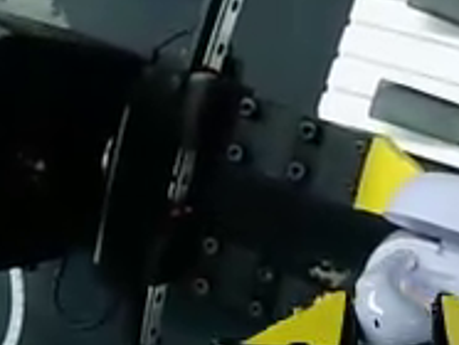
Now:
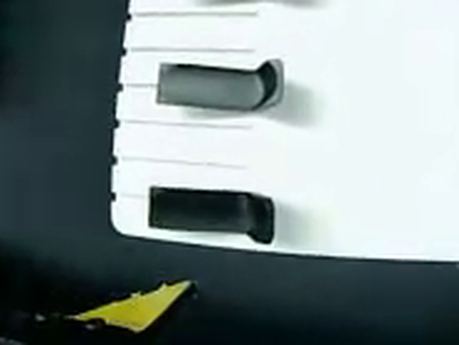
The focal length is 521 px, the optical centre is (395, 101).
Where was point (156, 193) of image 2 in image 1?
[384, 86]
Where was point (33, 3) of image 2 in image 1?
out of view
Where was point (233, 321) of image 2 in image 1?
hidden
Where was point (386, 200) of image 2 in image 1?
out of view
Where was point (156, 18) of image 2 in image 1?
out of view
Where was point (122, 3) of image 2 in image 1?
out of view
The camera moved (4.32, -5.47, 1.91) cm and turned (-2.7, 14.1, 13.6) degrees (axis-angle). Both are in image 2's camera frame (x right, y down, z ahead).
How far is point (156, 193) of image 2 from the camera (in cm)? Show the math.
Same point in image 1: (384, 86)
Lens distortion: too large to triangulate
Depth by eye ≈ 22.5 cm
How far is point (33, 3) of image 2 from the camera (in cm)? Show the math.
Same point in image 1: out of view, so can't triangulate
Depth by eye ≈ 27.5 cm
